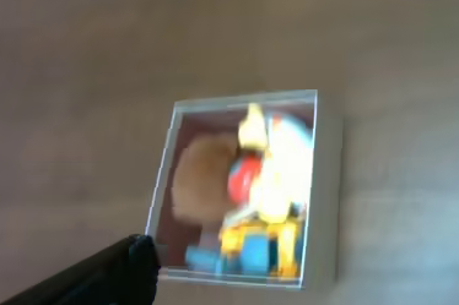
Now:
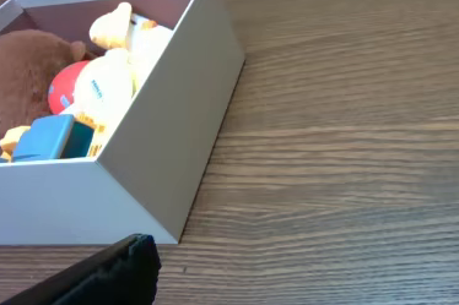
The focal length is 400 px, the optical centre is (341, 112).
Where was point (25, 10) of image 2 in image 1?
[183, 114]
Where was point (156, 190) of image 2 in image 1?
[321, 270]
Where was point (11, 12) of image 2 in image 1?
[178, 119]
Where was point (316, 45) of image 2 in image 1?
[397, 114]
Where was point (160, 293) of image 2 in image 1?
out of view
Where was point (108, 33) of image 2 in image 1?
[252, 139]
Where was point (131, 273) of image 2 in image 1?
on the gripper
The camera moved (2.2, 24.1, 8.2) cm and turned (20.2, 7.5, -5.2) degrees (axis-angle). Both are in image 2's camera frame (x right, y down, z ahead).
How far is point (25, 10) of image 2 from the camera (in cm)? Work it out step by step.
In image 1: (183, 114)
Lens distortion: too large to triangulate
Depth ≈ 35.8 cm
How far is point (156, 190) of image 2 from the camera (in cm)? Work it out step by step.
In image 1: (321, 270)
Lens distortion: small
Without the rotation = (321, 270) rotated by (-20.2, -7.5, 5.2) degrees = (230, 469)
Disparity in y = 469 - 190 = 279 px
Pixels from centre = 469 - 112 = 357 px
Depth = (focal length · move down - pixels from centre · move ahead) / disparity = (400 · 24.1 - 357 · 8.2) / 279 = (9640 - 2927.4) / 279 = 6712.6 / 279 = 24.1 cm
